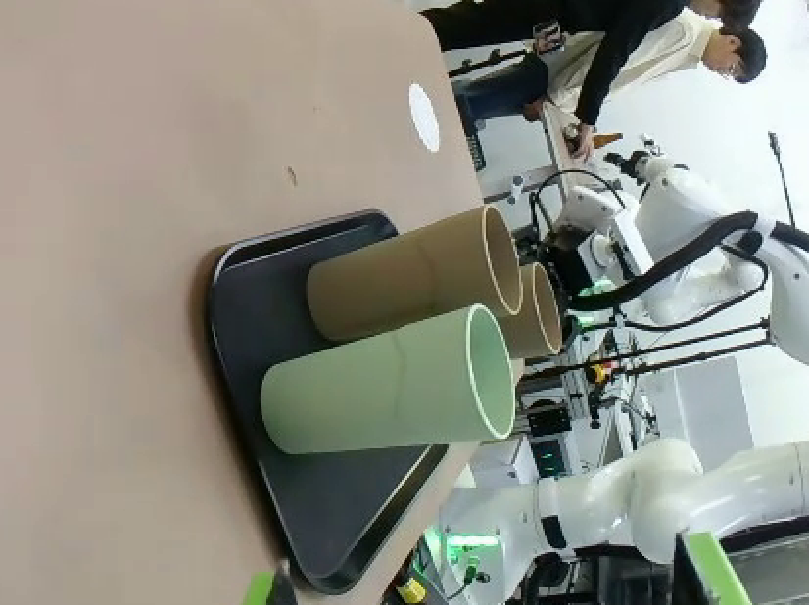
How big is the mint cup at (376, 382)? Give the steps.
Physical size ~ 16.6 cm
Opposite edges: (261, 393), (511, 370)
Apparent size = sqrt((511 - 261)**2 + (393 - 370)**2) = 251 px
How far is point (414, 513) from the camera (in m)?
0.657
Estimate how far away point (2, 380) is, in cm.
26.4
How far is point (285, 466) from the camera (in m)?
0.467
